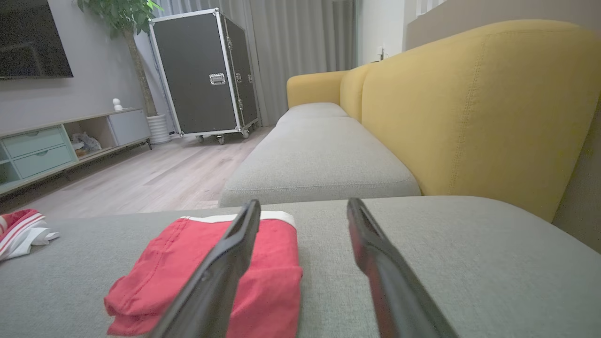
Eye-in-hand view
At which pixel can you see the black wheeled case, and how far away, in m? [202, 75], 2.33 m
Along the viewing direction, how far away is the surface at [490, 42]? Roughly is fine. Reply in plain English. The z-distance from the camera to the surface at [490, 42] is 0.43 m.
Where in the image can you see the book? I can't spot any book.
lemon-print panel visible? no
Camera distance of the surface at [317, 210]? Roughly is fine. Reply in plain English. The z-distance from the camera to the surface at [317, 210] is 0.41 m.
